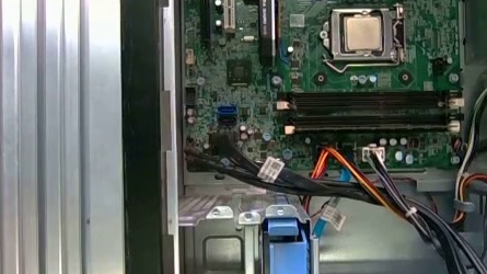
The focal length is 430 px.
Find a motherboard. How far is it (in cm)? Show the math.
Position in the image: (321, 42)
Edge pixels: (182, 32), (457, 28)
Span in the image = √((457 − 182)² + (32 − 28)²) = 275 px
Physical span ≈ 24.5 cm
Depth = focal length × physical span ÷ span in the image = 430 × 24.5 ÷ 275 = 38.3 cm
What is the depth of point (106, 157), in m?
0.40
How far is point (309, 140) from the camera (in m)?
0.37
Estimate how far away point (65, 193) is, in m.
0.40
